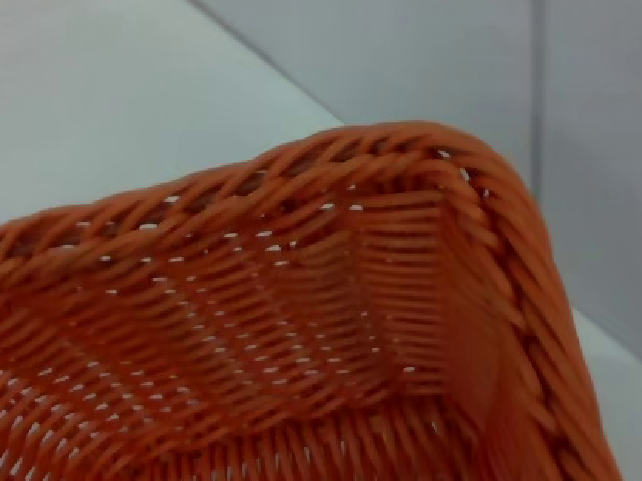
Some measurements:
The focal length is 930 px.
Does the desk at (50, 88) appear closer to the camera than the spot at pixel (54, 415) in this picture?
No
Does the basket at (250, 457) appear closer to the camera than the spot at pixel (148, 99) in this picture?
Yes
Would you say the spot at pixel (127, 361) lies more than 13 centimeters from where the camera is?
Yes
